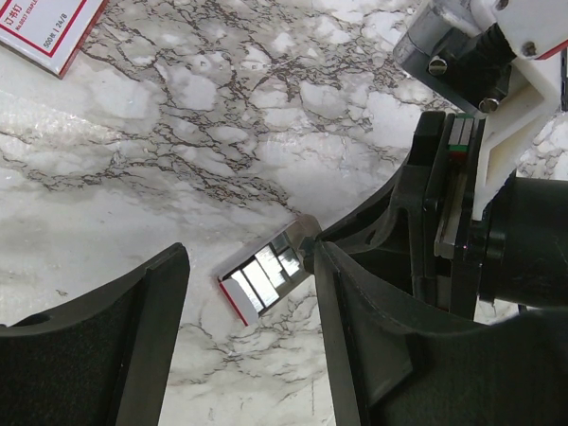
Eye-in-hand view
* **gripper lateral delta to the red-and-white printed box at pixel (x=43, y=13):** left: 4.0 inches
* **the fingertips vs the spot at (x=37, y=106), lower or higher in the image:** lower
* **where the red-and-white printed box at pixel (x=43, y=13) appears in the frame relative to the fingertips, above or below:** above
